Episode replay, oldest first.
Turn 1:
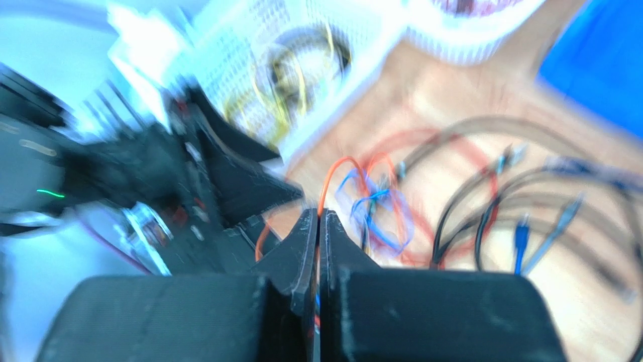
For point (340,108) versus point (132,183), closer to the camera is point (132,183).
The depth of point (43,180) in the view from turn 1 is 18.4 centimeters.
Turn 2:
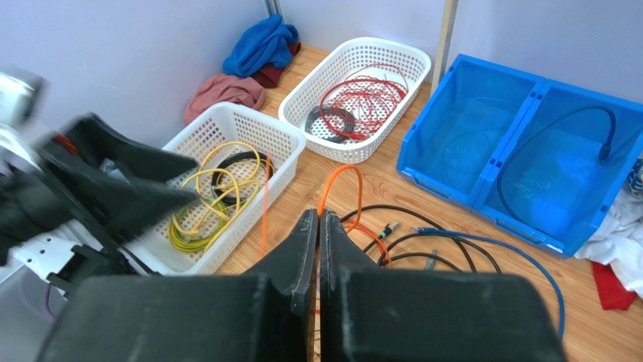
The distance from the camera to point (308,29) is 94.7 centimeters.
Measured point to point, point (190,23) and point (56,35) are 28.2 centimeters apart.
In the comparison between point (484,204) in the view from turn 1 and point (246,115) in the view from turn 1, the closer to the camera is point (484,204) in the view from turn 1.
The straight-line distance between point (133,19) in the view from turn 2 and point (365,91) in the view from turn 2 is 54.8 centimeters.
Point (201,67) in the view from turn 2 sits 86.5 centimeters from the camera.
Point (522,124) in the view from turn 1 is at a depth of 44.2 centimeters.
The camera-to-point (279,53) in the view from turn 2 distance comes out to 89.4 centimeters.
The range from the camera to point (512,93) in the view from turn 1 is 46.0 centimeters.
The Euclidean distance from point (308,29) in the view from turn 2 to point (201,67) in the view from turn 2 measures 32.7 centimeters.
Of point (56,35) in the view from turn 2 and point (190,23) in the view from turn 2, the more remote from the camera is point (190,23) in the view from turn 2.
